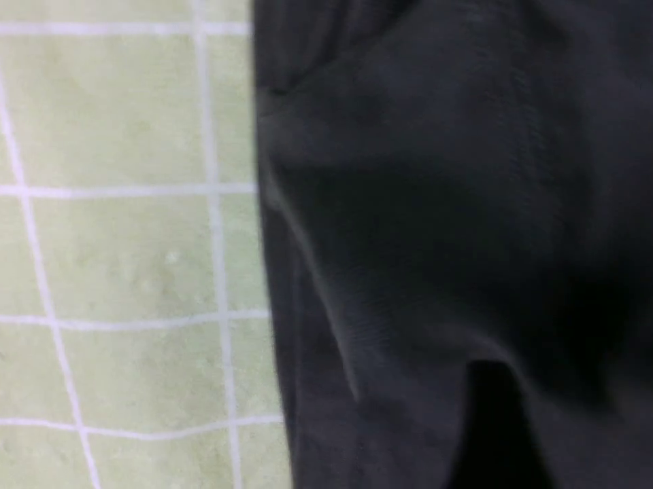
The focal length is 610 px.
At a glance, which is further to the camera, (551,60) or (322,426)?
(322,426)

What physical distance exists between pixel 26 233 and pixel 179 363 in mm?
56

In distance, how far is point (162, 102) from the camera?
0.507ft

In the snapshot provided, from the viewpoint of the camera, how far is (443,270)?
0.172 metres

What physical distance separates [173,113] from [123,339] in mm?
71

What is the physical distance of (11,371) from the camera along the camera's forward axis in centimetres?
19.4

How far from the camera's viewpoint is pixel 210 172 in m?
0.162

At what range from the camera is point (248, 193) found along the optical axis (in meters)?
0.164

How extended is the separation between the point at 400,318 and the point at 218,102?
0.076 m

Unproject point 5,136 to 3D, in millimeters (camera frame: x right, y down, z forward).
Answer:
(-80, -27, 161)

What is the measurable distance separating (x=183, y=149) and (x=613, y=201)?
4.58 inches

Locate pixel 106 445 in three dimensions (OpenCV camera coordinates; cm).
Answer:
(-7.1, 6.5, 20.4)

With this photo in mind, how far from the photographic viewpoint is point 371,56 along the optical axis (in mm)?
150

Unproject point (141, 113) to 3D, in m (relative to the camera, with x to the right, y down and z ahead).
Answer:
(-0.045, -0.032, 0.156)

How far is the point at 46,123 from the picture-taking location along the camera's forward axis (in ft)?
0.521

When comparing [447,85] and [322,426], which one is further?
[322,426]

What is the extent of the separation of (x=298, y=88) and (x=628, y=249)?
102mm

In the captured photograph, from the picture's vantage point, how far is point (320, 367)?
18.6cm

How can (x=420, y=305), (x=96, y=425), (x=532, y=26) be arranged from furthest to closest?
(x=96, y=425) > (x=420, y=305) > (x=532, y=26)

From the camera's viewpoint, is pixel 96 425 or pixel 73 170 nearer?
pixel 73 170

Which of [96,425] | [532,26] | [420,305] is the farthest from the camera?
[96,425]

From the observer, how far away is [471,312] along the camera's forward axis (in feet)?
0.571

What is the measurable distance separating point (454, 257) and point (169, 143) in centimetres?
8.2
